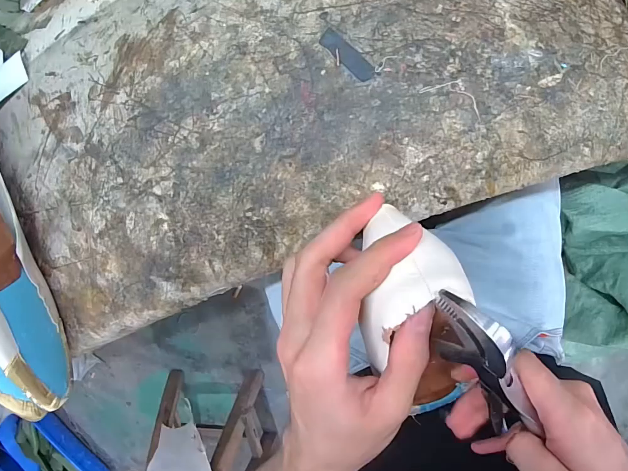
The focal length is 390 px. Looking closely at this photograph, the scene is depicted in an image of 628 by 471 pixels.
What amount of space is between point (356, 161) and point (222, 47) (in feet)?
0.381

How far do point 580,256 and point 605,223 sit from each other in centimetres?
9.8

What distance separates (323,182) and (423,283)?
9.4cm

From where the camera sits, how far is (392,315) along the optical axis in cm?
18.1

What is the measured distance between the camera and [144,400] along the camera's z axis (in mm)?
1188

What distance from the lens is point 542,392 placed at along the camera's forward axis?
167 millimetres

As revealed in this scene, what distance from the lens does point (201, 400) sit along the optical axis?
1170 mm

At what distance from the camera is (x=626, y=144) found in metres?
0.211

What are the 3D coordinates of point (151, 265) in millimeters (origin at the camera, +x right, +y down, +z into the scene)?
(-119, 18, 261)

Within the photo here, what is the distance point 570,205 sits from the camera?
0.632 m

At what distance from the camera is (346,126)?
0.227 m

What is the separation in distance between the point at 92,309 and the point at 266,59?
8.94 inches

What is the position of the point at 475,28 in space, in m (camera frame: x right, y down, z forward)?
(0.093, -0.136, 0.204)

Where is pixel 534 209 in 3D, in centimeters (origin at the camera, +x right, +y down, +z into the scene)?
(24.7, -3.5, 38.7)

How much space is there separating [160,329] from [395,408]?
3.462 feet

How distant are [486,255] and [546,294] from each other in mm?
90

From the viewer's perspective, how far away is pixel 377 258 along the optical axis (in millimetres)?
176

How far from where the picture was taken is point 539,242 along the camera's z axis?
0.383 metres
